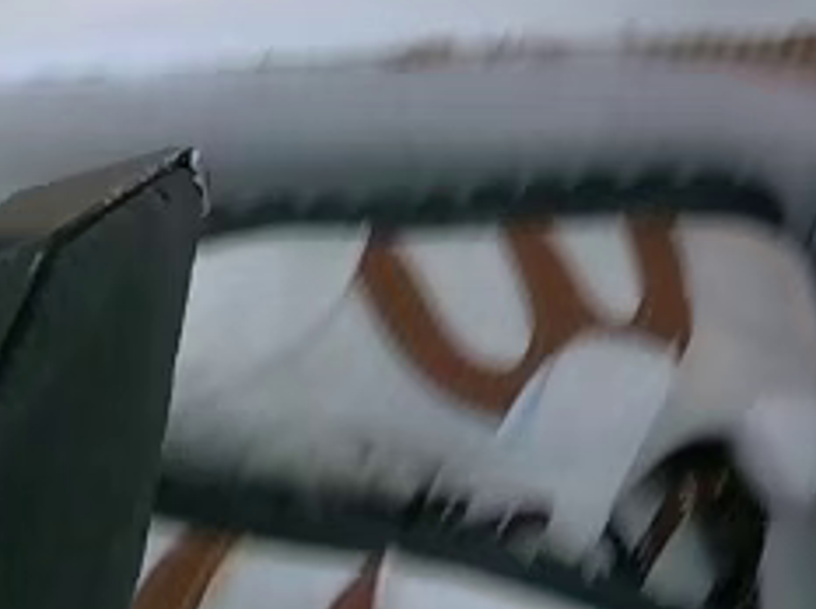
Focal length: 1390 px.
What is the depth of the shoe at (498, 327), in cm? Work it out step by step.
Physical span ~ 4.9 cm
Opposite edges: (494, 224), (506, 511)
Span in the image = sqrt((506 - 494)**2 + (511 - 224)**2) = 287 px
Distance = focal length * physical span / span in the image = 1390 * 4.9 / 287 = 23.7 cm
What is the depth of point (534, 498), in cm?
22.6
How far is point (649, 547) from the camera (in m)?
0.232
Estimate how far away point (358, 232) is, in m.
0.245
